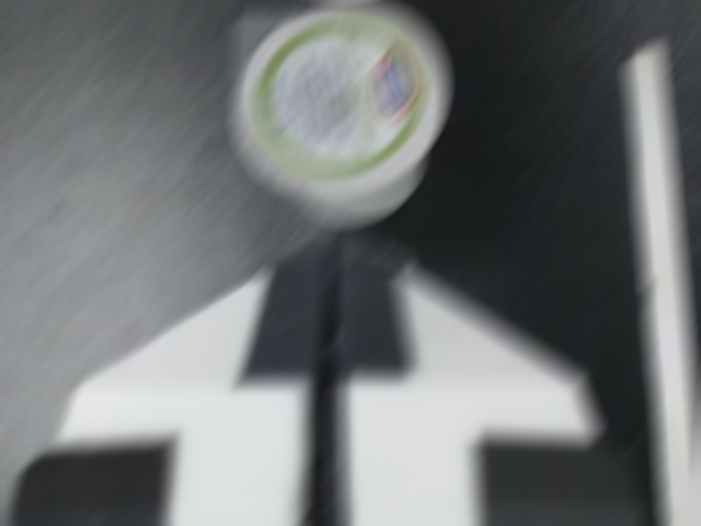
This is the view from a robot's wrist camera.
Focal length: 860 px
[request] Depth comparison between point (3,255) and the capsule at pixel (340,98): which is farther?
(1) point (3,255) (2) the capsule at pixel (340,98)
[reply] 1
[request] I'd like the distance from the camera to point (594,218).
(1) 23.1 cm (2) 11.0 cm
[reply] 1
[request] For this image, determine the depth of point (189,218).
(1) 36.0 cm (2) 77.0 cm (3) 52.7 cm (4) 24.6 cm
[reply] 4
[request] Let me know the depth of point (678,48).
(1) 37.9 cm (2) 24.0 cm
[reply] 2
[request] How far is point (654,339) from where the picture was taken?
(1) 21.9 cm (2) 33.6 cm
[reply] 1
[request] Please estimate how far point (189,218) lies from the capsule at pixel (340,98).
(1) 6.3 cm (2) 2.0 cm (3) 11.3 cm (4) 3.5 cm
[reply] 1
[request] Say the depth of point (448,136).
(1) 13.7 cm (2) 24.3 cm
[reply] 2
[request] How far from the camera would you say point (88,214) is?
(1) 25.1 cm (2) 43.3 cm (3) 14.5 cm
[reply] 1
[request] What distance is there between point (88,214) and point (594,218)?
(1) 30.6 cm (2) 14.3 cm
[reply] 2
